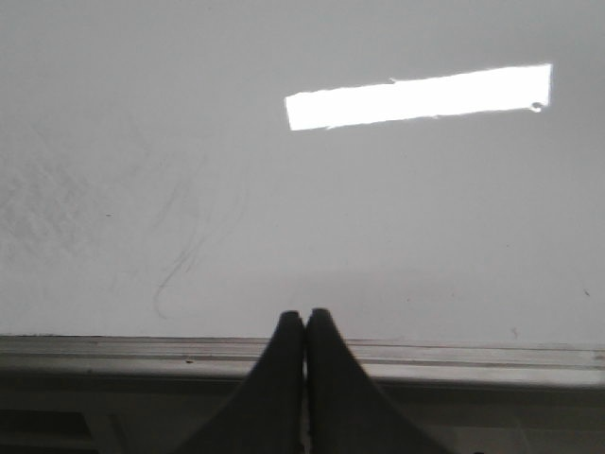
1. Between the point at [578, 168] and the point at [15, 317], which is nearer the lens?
the point at [578, 168]
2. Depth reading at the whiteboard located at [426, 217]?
around 23.4 centimeters
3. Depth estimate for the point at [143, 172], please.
around 27.2 centimeters
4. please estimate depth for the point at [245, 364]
around 23.0 centimeters
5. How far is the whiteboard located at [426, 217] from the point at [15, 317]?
around 23.5 centimeters
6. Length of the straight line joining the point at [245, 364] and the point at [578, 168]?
around 18.8 centimeters
